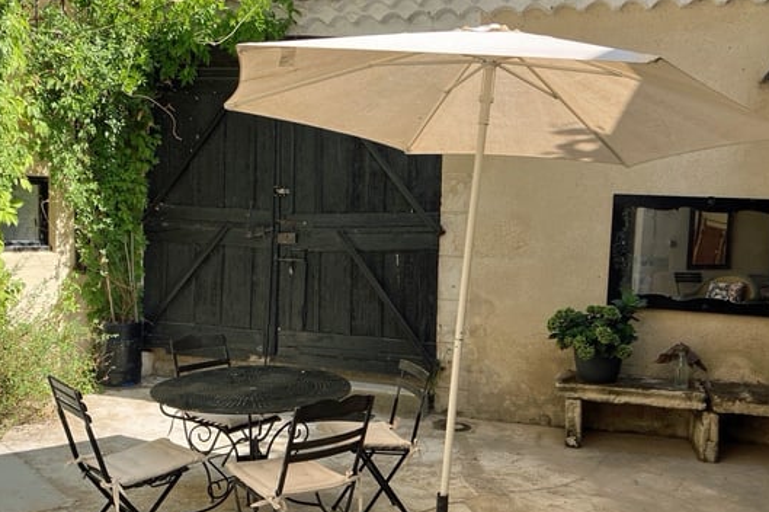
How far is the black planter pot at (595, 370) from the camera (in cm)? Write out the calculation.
Endpoints: (575, 367), (621, 370)
Physical size ≈ 32.2 cm
Size in the image = sqrt((621 - 575)^2 + (370 - 367)^2) = 46 px
Focal length ≈ 740 px
Distance from the camera = focal length * physical size / size in the image = 740 * 32.2 / 46 = 518.0 cm
